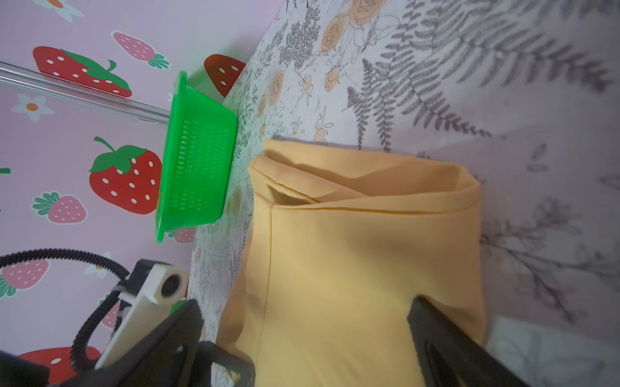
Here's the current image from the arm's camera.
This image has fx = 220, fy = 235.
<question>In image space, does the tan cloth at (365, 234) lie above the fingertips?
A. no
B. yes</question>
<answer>B</answer>
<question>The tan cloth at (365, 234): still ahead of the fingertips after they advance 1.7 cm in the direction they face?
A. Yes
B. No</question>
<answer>A</answer>
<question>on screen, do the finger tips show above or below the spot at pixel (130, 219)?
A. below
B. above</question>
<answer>A</answer>
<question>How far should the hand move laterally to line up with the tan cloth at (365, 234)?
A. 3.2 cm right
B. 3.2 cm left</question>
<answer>A</answer>
